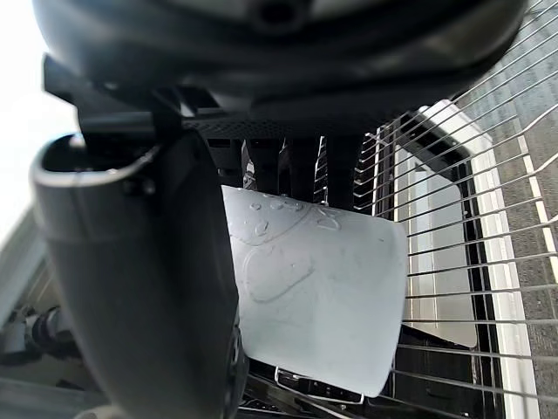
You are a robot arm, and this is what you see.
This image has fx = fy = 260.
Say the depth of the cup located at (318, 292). About 9.2 centimeters.
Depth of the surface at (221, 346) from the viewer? Approximately 7.3 centimeters.
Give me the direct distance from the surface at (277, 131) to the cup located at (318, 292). They're about 5.6 centimeters apart.
